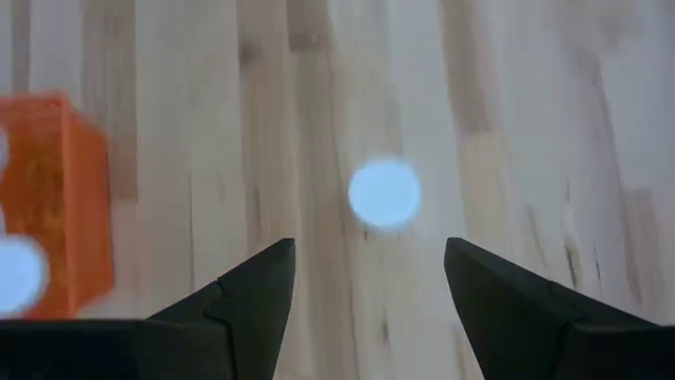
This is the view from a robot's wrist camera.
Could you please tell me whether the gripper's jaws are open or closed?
The gripper's jaws are open.
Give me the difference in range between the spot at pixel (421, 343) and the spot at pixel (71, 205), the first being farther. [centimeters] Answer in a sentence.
The gap is 4.0 centimeters.
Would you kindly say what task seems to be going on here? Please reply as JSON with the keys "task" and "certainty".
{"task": "picking up a white item from the wooden surface, perhaps to put it in the orange container", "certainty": "likely"}
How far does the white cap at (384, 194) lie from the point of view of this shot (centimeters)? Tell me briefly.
Somewhere near 21.0 centimeters.
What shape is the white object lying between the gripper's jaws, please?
It looks round, like a disc.
